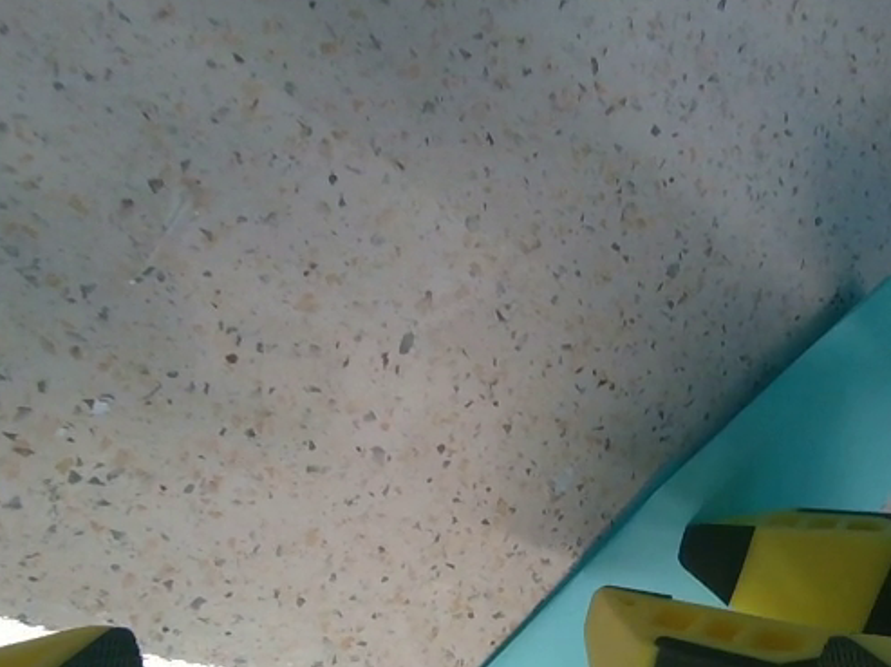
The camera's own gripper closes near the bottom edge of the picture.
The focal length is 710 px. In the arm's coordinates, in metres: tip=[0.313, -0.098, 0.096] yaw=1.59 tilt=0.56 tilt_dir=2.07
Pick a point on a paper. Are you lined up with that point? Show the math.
Paper: at (826, 441)
Going straight down, the gripper lands at: (301, 478)
Gap right in the image ≈ 0.190 m
Gap up in the image ≈ -0.016 m (measured in the arm's xy plane; from this camera angle, the point appears above the landing spot)
Image right, in the arm's axes = (cos(yaw), sin(yaw)) = (cos(1.59), sin(1.59)) = (-0.019, 1.000)
Image up, in the arm's axes = (-sin(yaw), cos(yaw)) = (-1.000, -0.019)
Move = gap right * image right + gap up * image up = 0.190 * (-0.019, 1.000) + (-0.016) * (-1.000, -0.019) = (0.012, 0.190) m
Goal = tip + move = (0.313, -0.098) + (0.012, 0.190) = (0.325, 0.092) m
Length of the move = sqrt(0.012^2 + 0.190^2) = 0.190 m
Lined up (within 0.02 m)? 0.190 >= 0.02, so no
